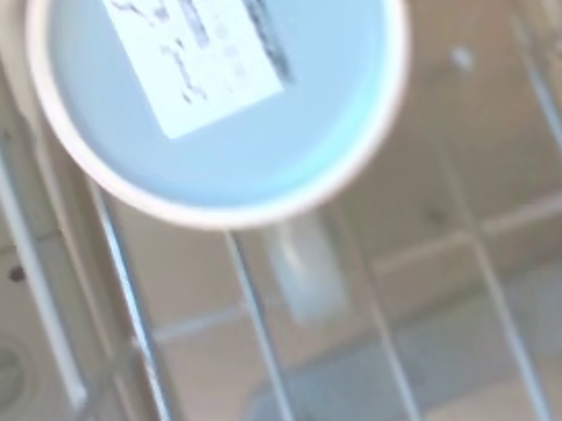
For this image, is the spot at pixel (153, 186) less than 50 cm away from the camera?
Yes.
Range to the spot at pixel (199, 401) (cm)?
59.9 cm.
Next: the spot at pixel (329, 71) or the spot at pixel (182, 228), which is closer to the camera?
The spot at pixel (329, 71).
